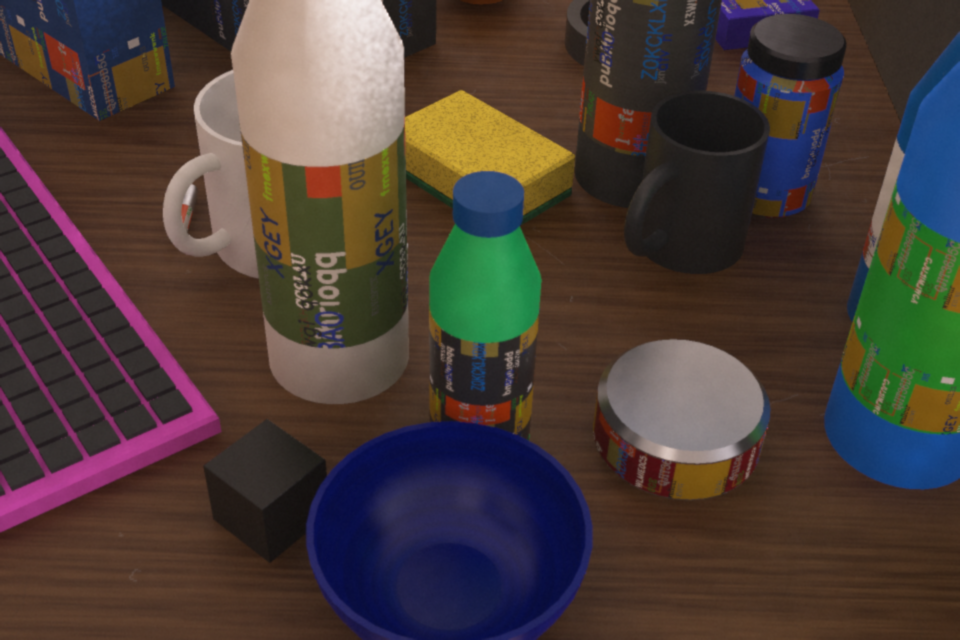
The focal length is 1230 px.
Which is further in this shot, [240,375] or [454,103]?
[454,103]

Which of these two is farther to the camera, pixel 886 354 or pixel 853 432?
pixel 853 432

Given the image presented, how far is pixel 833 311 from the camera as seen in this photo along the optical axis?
70.6cm

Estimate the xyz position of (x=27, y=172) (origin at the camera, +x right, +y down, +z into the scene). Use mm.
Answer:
(-281, -92, 763)

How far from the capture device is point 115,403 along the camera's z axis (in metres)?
0.61

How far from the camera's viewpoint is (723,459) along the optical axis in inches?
22.72

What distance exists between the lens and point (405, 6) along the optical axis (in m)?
0.88

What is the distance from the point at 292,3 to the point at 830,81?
34.5 cm

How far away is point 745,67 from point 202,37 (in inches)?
16.54

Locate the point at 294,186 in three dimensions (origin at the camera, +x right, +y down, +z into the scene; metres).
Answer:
(-0.083, -0.060, 0.549)

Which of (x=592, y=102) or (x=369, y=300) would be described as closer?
(x=369, y=300)

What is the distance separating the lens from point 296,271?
0.58 metres

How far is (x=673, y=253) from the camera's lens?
2.367ft

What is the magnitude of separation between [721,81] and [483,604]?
0.49m

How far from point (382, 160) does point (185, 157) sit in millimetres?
292

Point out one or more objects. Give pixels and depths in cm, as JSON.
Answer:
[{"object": "sponge", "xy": [484, 145], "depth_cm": 76.6}, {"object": "jar", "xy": [792, 104], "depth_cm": 70.8}]

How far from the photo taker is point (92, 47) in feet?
2.62

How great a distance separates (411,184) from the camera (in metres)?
0.79
